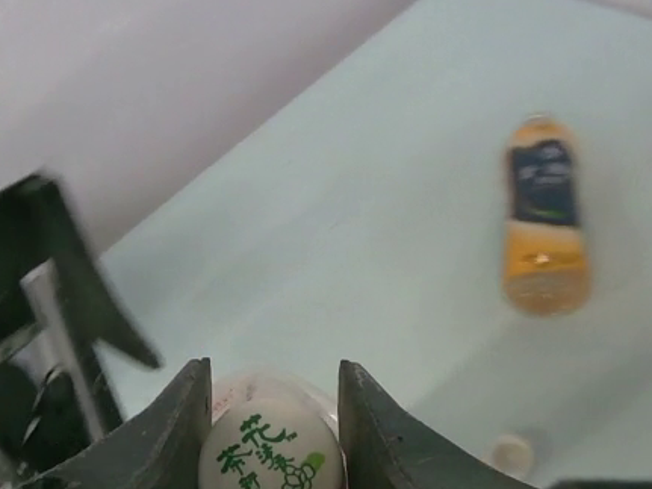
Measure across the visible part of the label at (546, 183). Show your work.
Real span: about 4.7 cm
Opposite edges: (513, 186), (572, 182)
Span in pixels = sqrt((572 - 513)^2 + (186 - 182)^2) = 59 px
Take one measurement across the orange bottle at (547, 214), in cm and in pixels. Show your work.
Real span: about 5.3 cm
Opposite edges: (509, 214), (578, 214)
Span in pixels = 578 - 509 = 69 px
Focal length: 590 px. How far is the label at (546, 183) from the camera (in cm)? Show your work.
Depth = focal length * real span / span in pixels = 590 * 4.7 / 59 = 47.0 cm
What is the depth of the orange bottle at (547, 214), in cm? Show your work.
Depth = focal length * real span / span in pixels = 590 * 5.3 / 69 = 45.3 cm
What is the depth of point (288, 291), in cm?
63.8
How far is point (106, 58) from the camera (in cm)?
73.5
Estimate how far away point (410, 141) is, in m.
0.679
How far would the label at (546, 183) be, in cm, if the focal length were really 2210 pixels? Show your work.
Depth = focal length * real span / span in pixels = 2210 * 4.7 / 59 = 176.1 cm
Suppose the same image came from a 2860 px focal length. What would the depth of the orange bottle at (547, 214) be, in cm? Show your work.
Depth = focal length * real span / span in pixels = 2860 * 5.3 / 69 = 219.7 cm
